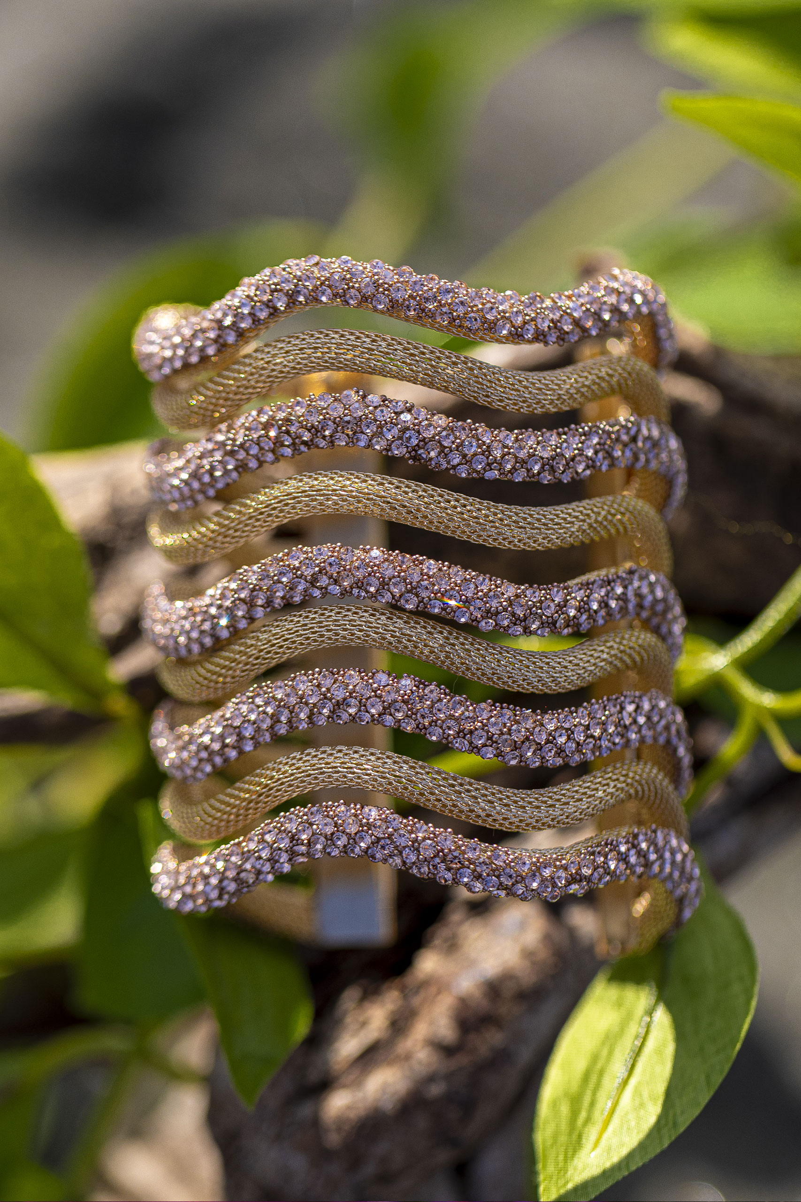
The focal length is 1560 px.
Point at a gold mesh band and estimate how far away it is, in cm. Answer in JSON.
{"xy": [421, 790], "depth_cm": 17.3}
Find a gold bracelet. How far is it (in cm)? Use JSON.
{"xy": [418, 588], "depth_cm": 17.3}
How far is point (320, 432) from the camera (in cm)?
17.5
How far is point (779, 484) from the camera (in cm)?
23.8
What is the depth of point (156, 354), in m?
0.179
